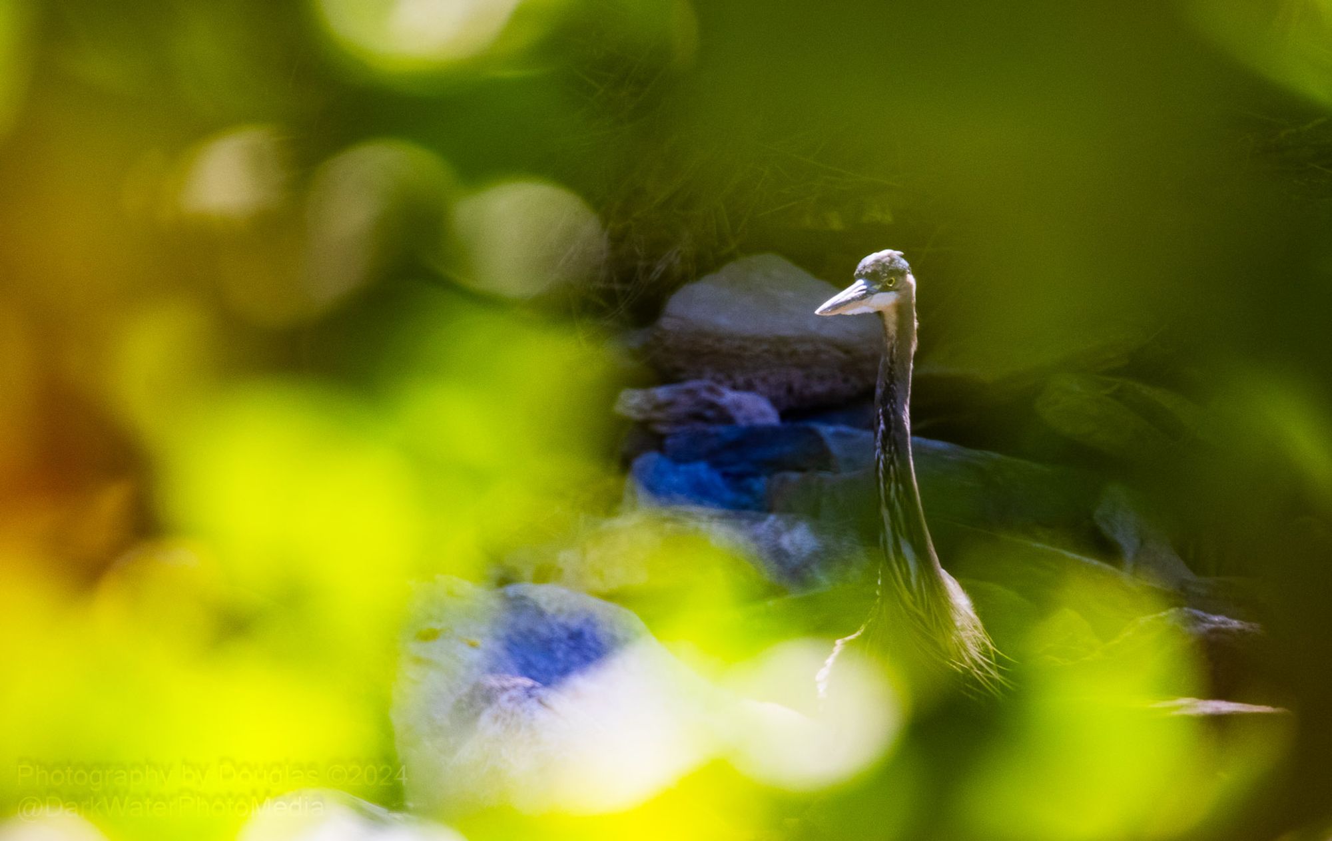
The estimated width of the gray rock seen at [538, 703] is forty-nine centimetres.
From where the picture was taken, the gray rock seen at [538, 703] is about two hundred four centimetres away.
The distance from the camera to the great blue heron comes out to one hundred ninety-five centimetres.
